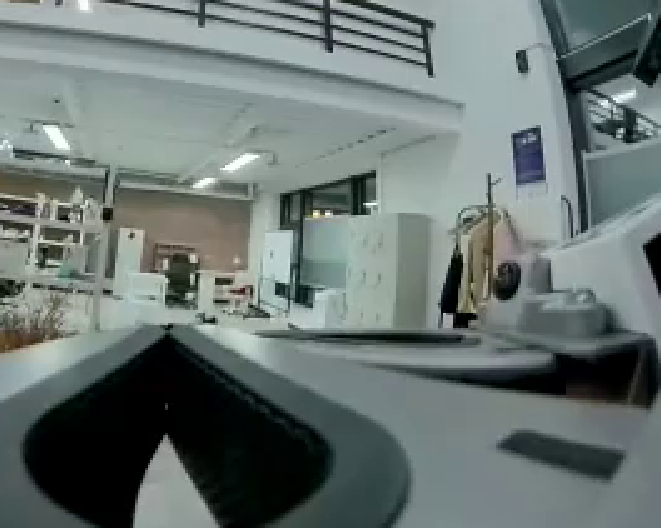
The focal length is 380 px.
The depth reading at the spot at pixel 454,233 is 3.54 m.
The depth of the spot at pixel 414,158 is 4.52 m.
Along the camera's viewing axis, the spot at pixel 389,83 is 3.40 m out.
